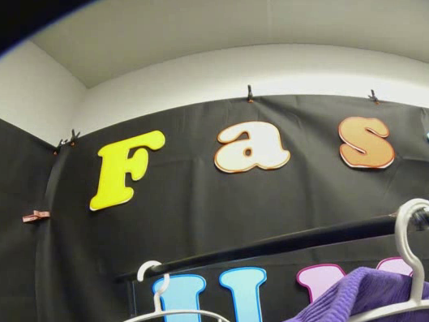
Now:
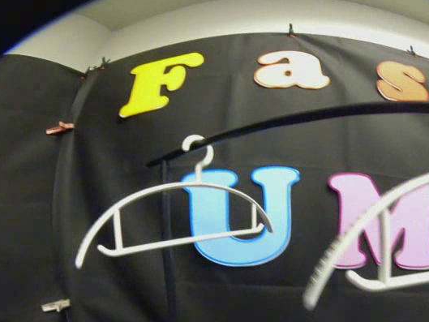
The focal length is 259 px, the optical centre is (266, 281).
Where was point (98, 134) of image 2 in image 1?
[72, 227]
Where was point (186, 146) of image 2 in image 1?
[141, 274]
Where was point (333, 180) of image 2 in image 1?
[302, 275]
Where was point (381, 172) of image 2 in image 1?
[351, 258]
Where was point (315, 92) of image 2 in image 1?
[277, 171]
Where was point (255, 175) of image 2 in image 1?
[223, 279]
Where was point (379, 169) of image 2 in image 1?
[349, 255]
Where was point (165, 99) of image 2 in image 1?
[130, 191]
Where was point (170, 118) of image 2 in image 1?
[138, 212]
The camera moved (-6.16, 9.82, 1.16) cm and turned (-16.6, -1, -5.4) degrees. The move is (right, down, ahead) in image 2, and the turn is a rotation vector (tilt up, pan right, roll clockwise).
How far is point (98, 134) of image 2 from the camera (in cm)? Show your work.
Same point in image 1: (72, 227)
Lens distortion: too large to triangulate
Depth by eye ≈ 61.4 cm
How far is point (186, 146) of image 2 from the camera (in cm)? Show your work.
Same point in image 1: (141, 274)
Lens distortion: too large to triangulate
Depth by eye ≈ 35.4 cm
